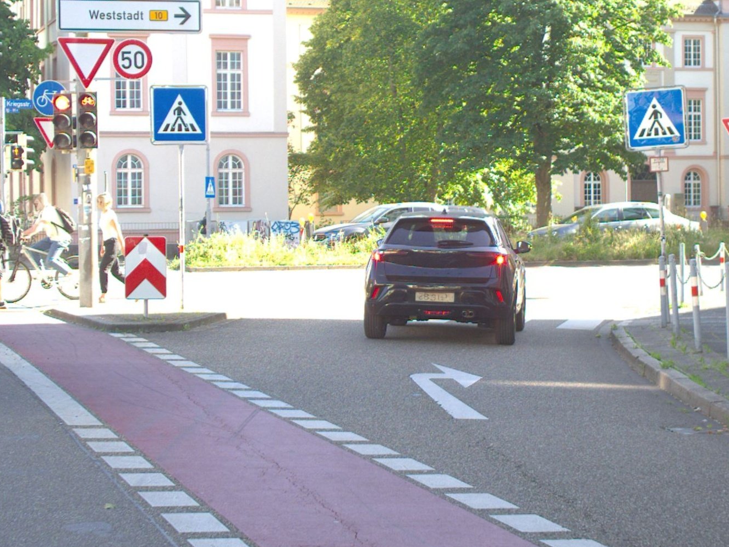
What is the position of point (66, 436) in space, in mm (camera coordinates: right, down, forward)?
(-1955, 1061, 12354)

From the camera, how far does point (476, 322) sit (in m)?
21.9

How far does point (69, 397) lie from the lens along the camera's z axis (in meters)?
14.8

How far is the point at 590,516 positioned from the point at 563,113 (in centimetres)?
5782

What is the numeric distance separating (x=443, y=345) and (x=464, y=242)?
3.95 feet

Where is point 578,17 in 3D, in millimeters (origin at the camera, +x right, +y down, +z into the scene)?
(7478, -8905, 65980)

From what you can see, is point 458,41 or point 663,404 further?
point 458,41

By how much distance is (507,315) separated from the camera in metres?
21.2

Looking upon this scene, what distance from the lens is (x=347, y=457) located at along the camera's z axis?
11.7 meters

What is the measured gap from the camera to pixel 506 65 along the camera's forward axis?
6845 centimetres

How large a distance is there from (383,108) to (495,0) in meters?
8.99

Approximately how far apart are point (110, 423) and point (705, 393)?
5440 millimetres

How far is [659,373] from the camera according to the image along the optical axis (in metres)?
18.8

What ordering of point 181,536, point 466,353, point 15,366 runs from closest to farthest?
point 181,536 < point 15,366 < point 466,353

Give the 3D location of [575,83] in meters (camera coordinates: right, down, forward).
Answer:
(7.49, -6.70, 66.96)

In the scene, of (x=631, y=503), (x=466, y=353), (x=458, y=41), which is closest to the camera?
(x=631, y=503)

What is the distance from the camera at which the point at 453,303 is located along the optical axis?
20981 millimetres

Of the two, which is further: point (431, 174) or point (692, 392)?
point (431, 174)

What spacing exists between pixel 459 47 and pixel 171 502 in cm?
5904

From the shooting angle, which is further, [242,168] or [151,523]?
[242,168]

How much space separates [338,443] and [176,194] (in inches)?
2457

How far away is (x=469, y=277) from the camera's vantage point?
2118cm

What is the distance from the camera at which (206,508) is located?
9.68 meters
